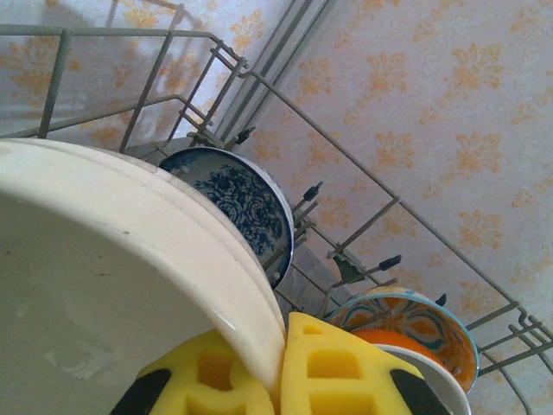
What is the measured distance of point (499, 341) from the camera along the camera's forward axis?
0.423 meters

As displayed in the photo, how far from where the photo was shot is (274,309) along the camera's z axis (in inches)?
2.94

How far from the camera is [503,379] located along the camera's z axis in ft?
1.449

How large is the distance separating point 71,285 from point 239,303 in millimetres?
74

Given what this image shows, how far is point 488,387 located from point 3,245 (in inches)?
22.17

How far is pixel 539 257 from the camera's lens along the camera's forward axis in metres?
0.385

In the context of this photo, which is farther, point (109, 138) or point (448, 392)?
point (109, 138)

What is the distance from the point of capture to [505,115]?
0.364 m

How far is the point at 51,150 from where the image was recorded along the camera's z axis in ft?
0.204

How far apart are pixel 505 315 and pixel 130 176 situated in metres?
0.496

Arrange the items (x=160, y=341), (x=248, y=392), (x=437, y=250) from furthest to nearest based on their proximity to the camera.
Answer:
(x=437, y=250) → (x=160, y=341) → (x=248, y=392)

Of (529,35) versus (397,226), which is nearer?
(529,35)

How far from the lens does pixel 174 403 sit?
5.4 centimetres

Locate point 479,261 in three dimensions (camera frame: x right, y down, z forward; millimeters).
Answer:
(249, 71, 419)

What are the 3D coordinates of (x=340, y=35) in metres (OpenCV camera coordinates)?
(0.075, -0.212, 0.421)

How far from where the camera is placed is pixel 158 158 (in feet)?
1.331

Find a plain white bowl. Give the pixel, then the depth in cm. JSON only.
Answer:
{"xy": [104, 259], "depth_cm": 9.9}

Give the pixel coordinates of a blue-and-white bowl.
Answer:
(238, 203)

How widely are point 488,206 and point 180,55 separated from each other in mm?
387
